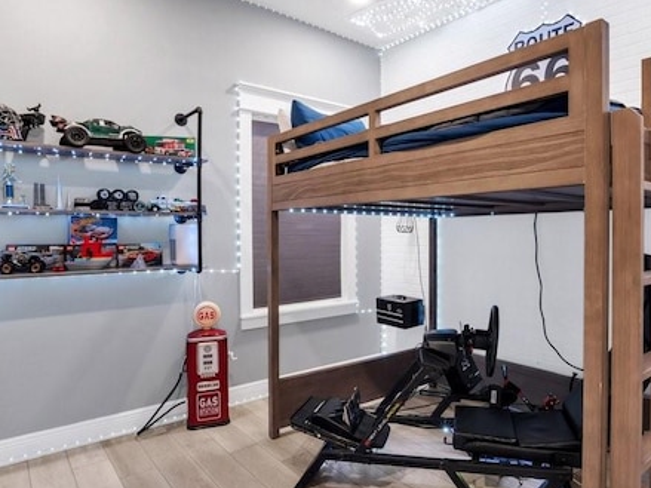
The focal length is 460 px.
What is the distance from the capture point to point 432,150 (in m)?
1.65

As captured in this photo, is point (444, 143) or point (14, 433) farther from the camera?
point (14, 433)

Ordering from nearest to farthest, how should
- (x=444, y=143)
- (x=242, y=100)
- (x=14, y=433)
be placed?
(x=444, y=143), (x=14, y=433), (x=242, y=100)

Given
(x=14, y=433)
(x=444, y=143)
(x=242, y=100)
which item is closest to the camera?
(x=444, y=143)

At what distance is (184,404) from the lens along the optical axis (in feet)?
9.97

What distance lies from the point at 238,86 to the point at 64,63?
989mm

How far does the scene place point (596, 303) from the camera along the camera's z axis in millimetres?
1182

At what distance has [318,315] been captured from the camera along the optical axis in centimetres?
368

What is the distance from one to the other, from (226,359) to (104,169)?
1304 mm

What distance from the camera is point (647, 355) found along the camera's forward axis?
138cm

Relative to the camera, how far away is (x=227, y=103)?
3.21m

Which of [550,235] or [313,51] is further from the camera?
[313,51]

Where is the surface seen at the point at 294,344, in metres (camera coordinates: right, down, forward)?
(-0.23, 0.77, 3.60)

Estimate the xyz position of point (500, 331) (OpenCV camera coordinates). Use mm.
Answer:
(1215, 606, 3074)

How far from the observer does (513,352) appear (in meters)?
3.01

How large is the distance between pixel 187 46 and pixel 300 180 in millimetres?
1319

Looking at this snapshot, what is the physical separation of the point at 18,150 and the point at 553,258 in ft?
9.98

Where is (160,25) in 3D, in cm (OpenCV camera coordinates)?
(-99, -134, 297)

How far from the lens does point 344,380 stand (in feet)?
9.73

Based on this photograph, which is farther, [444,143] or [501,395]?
[501,395]

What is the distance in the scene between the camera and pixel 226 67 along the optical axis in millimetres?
3209

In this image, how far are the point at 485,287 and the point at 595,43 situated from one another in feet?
7.28

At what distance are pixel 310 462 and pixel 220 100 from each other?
231cm
